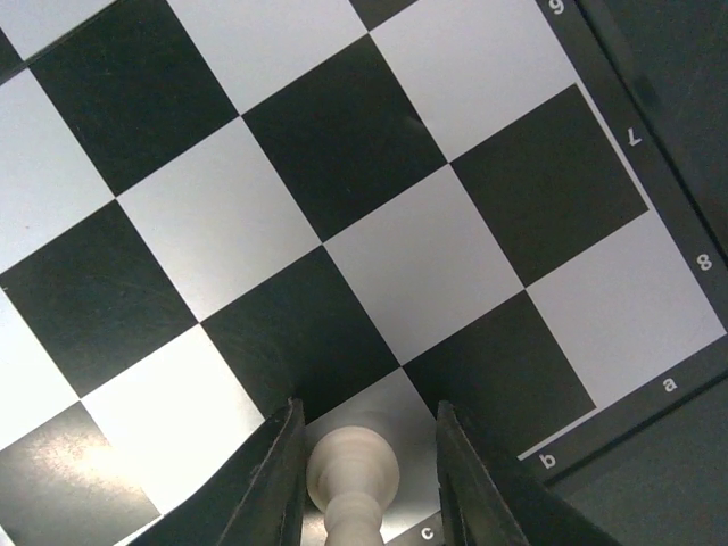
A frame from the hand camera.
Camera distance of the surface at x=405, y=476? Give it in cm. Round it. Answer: The depth is 10 centimeters.
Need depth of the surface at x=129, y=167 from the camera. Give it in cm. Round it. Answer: 9 centimeters, roughly.
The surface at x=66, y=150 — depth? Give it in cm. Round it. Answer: 9 centimeters or so.
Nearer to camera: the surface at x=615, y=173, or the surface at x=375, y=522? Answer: It looks like the surface at x=375, y=522 is nearer.
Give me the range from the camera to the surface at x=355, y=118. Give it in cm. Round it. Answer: 9 centimeters, roughly.
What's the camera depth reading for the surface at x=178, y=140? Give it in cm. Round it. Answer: 9 centimeters.
